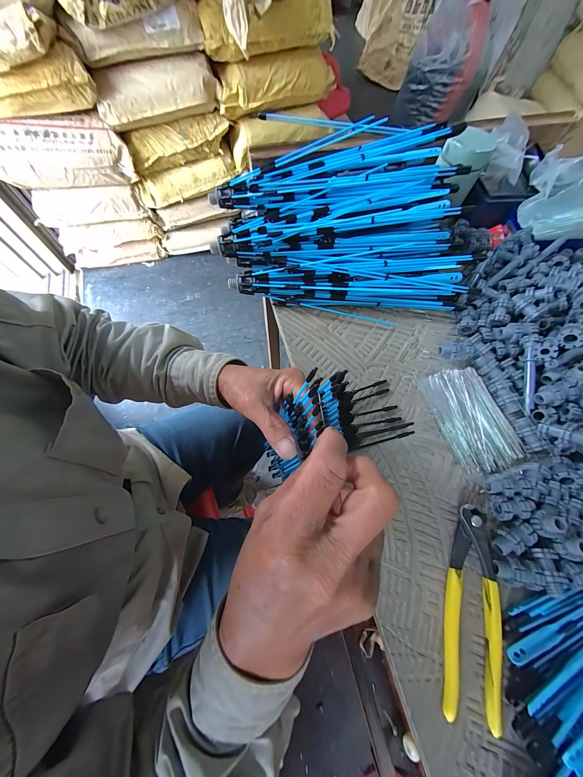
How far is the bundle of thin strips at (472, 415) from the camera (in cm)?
32.2
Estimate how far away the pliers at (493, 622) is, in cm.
24.7
